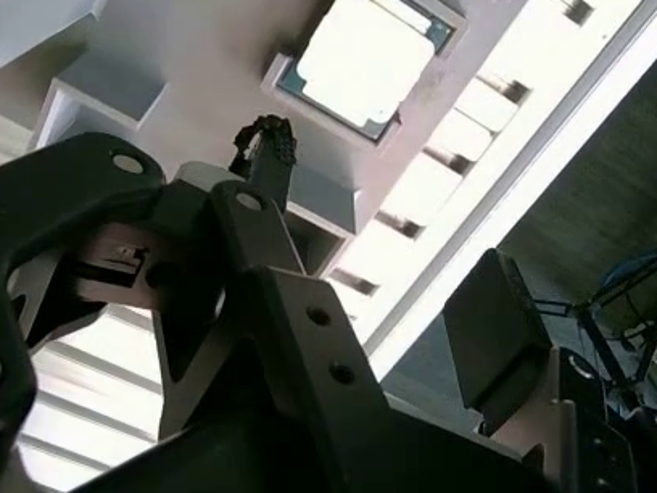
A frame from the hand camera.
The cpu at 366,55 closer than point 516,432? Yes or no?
No.

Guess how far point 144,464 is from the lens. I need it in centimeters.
The depth is 6.8 cm.

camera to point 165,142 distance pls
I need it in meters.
It's about 0.280 m away.

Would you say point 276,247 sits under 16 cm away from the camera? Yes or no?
Yes.

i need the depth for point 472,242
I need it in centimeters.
I'd estimate 31.3 cm.

